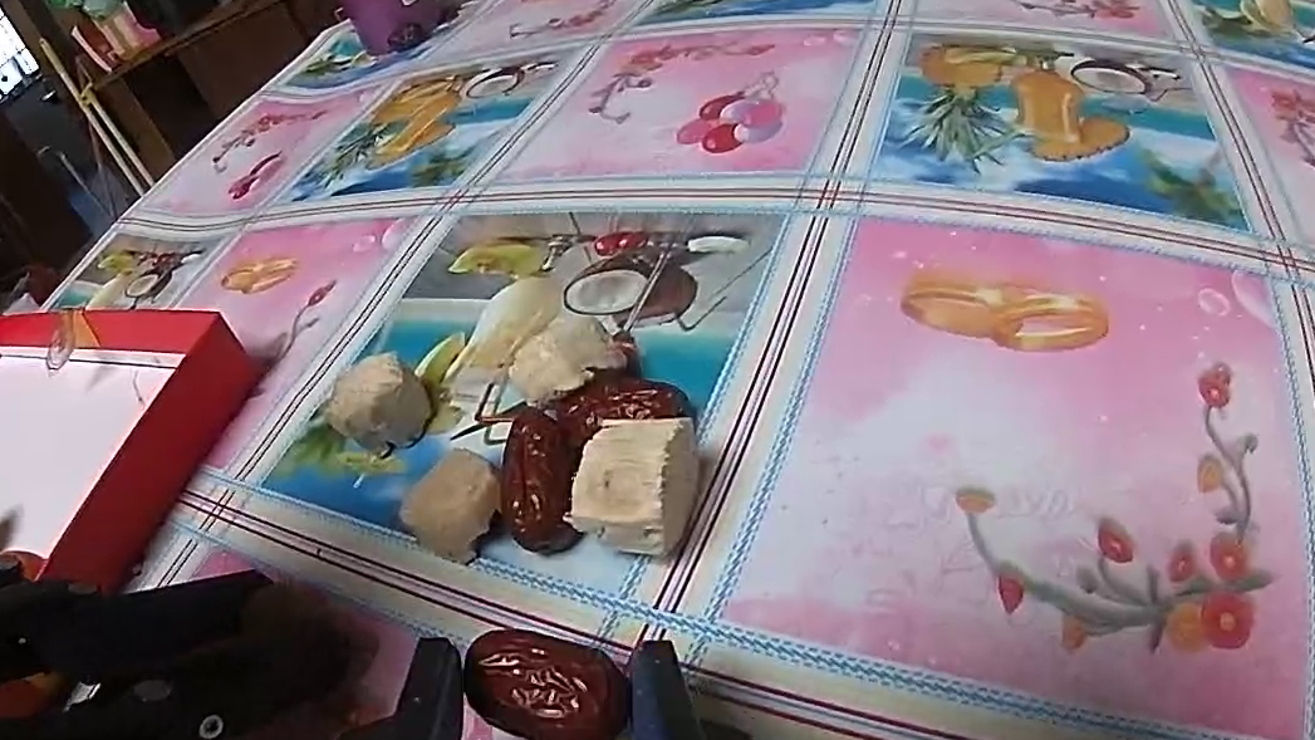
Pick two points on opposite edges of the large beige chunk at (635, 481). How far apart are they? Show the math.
Actual span: about 2.5 cm
Endpoints: (624, 550), (646, 421)
Span in pixels = sqrt((646 - 624)^2 + (550 - 421)^2) = 131 px
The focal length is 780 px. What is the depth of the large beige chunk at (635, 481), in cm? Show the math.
Depth = focal length * actual span / span in pixels = 780 * 2.5 / 131 = 14.9 cm
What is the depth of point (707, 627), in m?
0.143
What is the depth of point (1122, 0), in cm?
23.4
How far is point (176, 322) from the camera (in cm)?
25.7
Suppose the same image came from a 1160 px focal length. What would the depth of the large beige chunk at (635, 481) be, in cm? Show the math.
Depth = focal length * actual span / span in pixels = 1160 * 2.5 / 131 = 22.1 cm
